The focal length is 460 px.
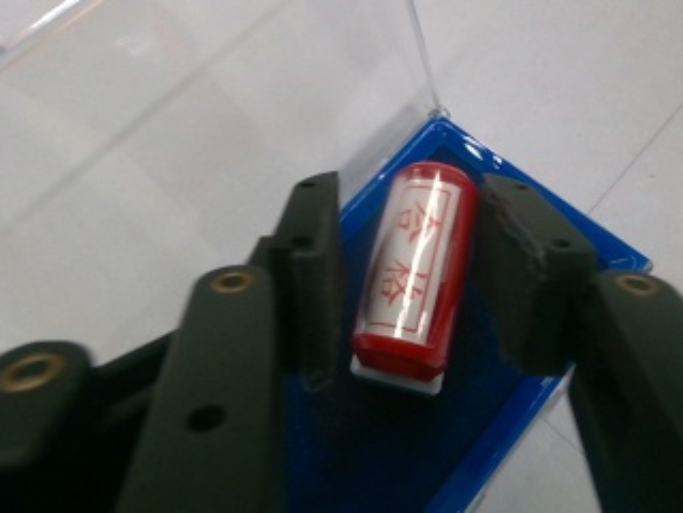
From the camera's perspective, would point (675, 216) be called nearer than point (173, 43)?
Yes

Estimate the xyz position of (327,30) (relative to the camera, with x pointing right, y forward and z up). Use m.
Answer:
(-0.005, 0.196, 0.095)

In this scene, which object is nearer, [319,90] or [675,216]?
[675,216]

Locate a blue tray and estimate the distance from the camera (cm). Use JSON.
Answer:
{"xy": [609, 244], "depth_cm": 13.5}

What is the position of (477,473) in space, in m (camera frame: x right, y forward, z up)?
(0.036, 0.119, -0.057)

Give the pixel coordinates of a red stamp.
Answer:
[415,272]

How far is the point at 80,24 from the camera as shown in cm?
21.4

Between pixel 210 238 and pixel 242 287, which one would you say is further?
pixel 210 238

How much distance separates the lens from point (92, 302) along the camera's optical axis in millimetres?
165

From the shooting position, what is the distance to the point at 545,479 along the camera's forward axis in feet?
0.426

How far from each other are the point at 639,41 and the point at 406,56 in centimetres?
9.5

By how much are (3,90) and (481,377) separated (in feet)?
0.726

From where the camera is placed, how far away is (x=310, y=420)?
13.0 cm

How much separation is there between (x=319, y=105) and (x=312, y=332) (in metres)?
0.123

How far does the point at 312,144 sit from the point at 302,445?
10.7 centimetres

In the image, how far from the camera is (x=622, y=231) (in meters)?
0.152

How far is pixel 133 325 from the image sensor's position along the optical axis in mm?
160

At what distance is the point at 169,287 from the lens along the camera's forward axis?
6.44 inches

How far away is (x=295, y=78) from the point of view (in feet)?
0.622
